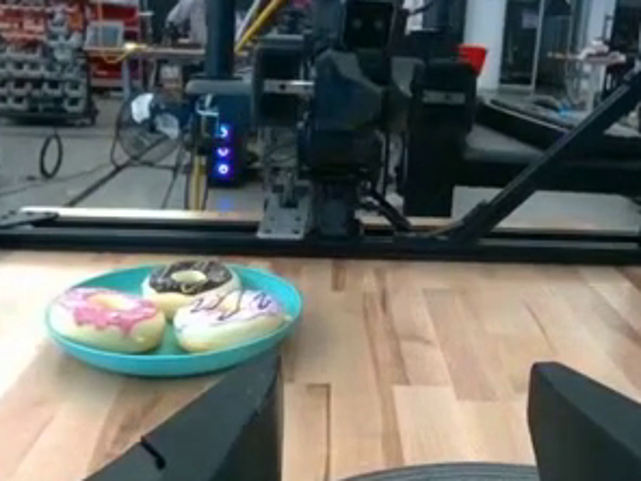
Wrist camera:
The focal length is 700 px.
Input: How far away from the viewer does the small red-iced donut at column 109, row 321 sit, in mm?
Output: 454 mm
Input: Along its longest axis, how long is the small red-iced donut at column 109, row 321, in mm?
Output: 76 mm
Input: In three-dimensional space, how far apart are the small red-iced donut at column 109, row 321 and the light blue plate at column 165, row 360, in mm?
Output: 53 mm
